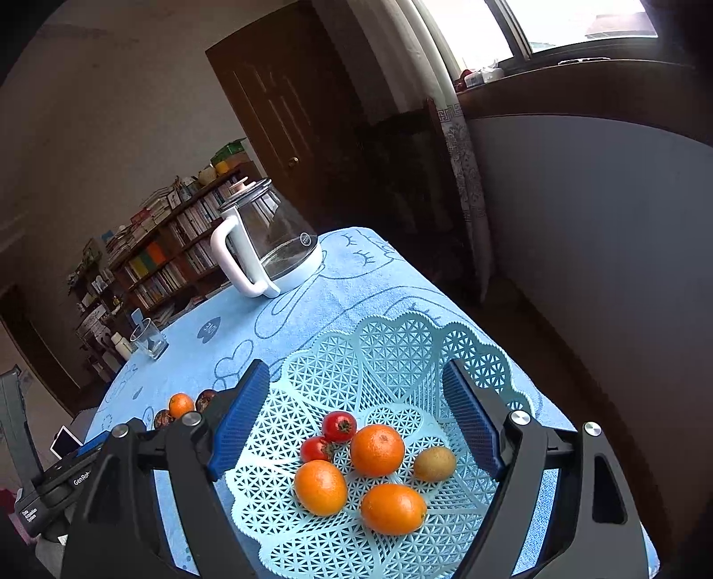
Q1. I'd like the distance from the camera to pixel (330, 159). I need it in centimetres. Reply in plain English.
A1. Pixel (330, 159) sits about 170.5 cm away.

Q2. I'd like the distance from the camera to pixel (244, 246). I need it in centimetres. Reply in plain English.
A2. Pixel (244, 246) sits about 41.2 cm away.

Q3. I'd like the distance from the camera to pixel (304, 487). I need it in centimetres. Reply in plain English.
A3. Pixel (304, 487) sits about 15.1 cm away.

